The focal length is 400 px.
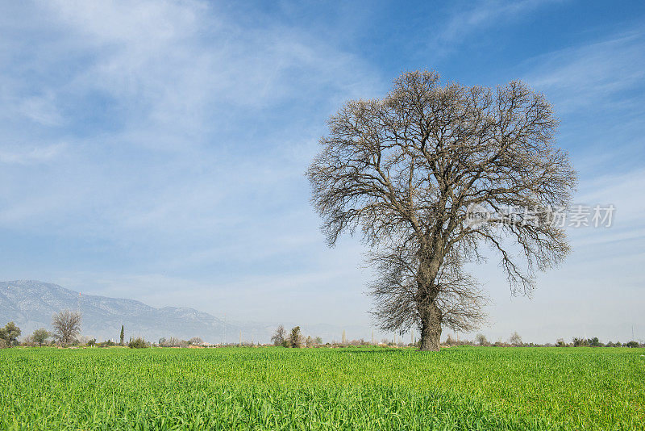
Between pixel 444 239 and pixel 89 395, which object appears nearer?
pixel 89 395

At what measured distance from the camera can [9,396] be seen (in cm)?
692

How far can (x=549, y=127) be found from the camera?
74.4 ft

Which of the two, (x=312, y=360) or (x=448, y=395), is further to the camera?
(x=312, y=360)

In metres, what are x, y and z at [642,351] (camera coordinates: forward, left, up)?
(35.28, -27.92, -11.84)

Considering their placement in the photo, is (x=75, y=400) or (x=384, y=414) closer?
(x=384, y=414)

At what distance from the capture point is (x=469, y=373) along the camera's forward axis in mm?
11477

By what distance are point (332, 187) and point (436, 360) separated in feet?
37.1

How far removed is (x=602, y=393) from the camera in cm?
891

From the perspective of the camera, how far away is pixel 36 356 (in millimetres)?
19938

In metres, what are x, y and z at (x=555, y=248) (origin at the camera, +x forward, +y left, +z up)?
(21.53, -12.37, -1.74)

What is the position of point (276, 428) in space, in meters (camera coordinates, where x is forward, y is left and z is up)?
(4.43, 0.50, -2.33)

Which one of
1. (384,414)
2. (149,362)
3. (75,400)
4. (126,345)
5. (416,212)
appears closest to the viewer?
(384,414)

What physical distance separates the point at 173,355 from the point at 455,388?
16155mm

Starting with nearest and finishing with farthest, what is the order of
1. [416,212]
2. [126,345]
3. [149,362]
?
[149,362] → [416,212] → [126,345]

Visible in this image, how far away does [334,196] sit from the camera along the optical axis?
2345 cm

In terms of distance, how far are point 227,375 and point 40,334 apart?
6782 cm

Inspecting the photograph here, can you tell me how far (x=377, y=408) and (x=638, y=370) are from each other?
1331 centimetres

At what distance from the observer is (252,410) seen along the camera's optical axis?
5.27 m

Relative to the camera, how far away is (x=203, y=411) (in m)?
5.05

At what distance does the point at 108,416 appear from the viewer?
497 cm

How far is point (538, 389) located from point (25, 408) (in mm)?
9817

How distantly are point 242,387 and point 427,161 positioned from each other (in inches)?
717
